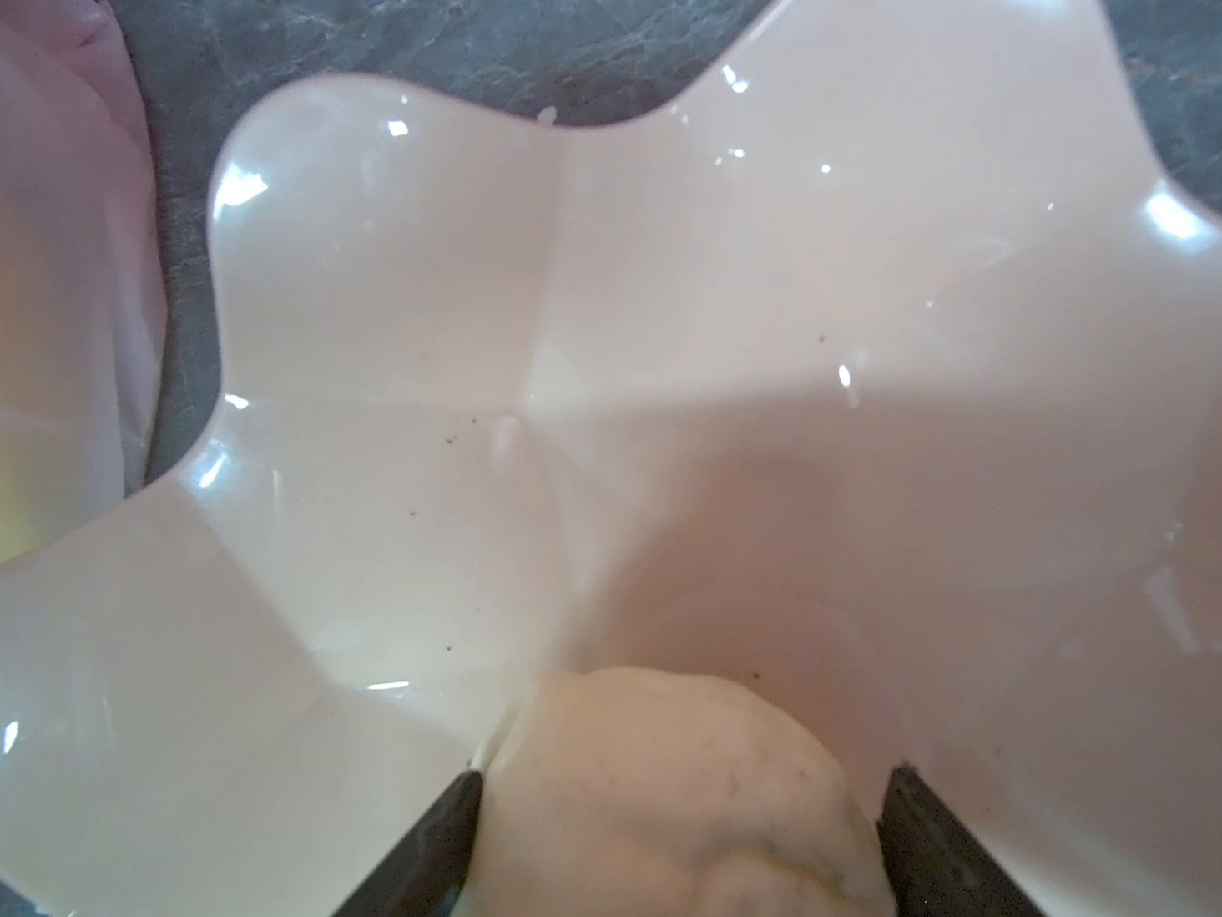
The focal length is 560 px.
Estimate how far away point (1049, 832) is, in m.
0.11
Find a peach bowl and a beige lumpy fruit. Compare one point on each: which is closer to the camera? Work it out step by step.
Peach bowl: at (406, 347), depth ≈ 9.8 cm
Beige lumpy fruit: at (667, 858), depth ≈ 7.1 cm
Comparison: 7.1 < 9.8
Answer: beige lumpy fruit
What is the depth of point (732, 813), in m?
0.07
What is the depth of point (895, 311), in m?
0.09
